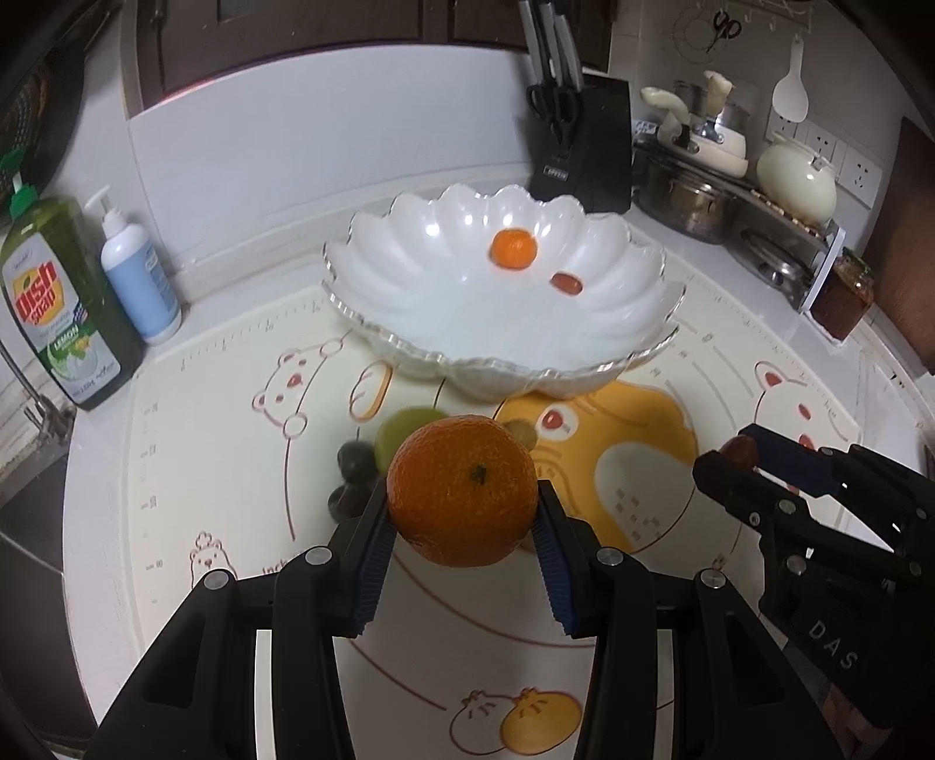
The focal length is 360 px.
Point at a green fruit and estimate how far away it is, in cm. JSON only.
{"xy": [404, 423], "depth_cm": 18.2}
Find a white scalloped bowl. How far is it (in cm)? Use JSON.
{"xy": [416, 280], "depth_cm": 32.5}
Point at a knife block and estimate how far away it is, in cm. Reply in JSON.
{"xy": [592, 172], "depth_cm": 40.0}
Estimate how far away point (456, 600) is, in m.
0.17
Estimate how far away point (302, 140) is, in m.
0.30
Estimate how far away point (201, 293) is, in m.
0.33
